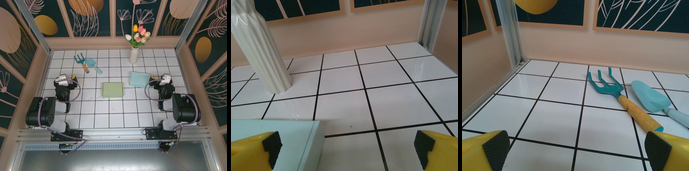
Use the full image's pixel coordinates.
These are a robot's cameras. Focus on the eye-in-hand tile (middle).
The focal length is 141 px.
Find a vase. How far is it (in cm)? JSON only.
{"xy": [263, 53], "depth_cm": 25.4}
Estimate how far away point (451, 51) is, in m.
0.378
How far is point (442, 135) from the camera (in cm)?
7.9
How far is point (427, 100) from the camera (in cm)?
24.4
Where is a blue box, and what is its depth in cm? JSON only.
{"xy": [284, 139], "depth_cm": 16.7}
